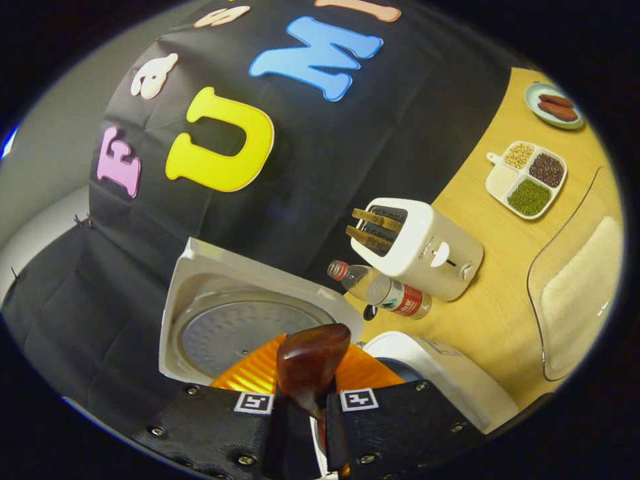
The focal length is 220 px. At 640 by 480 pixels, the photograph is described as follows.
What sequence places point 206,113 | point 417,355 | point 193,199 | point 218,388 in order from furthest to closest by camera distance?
point 193,199, point 206,113, point 417,355, point 218,388

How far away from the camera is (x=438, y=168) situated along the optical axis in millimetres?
497

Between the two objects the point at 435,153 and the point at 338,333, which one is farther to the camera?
the point at 435,153

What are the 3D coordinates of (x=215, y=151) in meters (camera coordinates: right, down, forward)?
(-0.289, -0.285, 0.506)

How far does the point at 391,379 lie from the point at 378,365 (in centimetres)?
1.6

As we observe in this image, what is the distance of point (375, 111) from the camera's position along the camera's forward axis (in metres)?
0.441

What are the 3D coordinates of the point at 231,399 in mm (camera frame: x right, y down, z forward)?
(-33, 72, 57)

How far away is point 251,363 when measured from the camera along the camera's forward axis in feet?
0.319

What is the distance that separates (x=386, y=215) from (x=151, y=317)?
978 mm

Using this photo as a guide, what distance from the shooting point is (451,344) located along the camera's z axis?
25.7cm

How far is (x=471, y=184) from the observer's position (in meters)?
0.379

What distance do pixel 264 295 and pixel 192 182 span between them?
0.555 meters

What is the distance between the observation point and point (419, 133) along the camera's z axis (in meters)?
0.453

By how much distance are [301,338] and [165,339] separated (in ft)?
0.640

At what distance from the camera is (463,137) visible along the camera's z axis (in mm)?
433

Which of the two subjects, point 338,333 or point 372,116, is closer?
point 338,333

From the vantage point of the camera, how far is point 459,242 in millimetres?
255

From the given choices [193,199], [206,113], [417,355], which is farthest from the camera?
[193,199]

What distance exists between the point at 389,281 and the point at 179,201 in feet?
2.131

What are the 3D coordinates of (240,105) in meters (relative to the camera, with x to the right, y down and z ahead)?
(-0.203, -0.413, 0.439)

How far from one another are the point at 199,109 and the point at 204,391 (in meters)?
0.694

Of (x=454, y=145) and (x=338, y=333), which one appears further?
(x=454, y=145)

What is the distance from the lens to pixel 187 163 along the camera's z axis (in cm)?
51.3
